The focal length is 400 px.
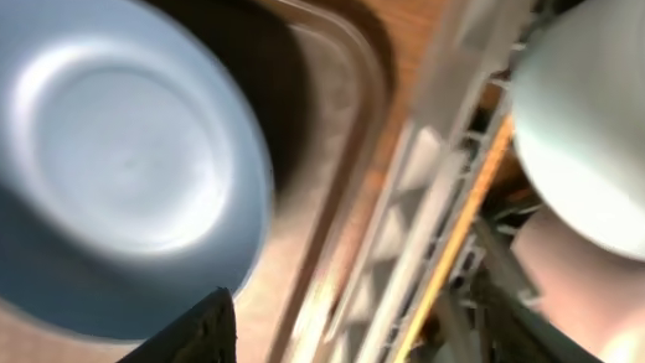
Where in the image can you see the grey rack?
(452, 175)

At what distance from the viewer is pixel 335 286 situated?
280 millimetres

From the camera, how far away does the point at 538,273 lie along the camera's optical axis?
0.184m

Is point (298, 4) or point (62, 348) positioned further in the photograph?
point (62, 348)

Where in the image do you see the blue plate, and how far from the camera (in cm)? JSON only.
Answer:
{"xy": [102, 164], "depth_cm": 26.7}

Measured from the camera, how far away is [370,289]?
0.696 ft

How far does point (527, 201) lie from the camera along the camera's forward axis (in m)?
0.225

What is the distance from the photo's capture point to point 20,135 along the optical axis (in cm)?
26.0

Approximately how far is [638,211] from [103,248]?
304mm

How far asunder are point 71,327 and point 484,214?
0.848 feet

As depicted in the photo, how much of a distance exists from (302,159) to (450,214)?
0.315ft

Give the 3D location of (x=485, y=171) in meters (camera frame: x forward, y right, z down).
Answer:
(0.215, 0.090, -0.005)

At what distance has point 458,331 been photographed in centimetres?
21.8

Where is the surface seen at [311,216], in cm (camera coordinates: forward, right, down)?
(26.5, -0.6, 2.3)

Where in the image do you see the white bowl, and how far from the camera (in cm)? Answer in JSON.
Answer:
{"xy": [636, 99], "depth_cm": 12.0}

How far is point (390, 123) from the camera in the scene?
0.240m

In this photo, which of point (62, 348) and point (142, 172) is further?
point (62, 348)

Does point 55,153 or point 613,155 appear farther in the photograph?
point 55,153

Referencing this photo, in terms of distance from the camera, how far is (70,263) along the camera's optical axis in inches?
11.06

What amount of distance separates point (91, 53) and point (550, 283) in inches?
10.63
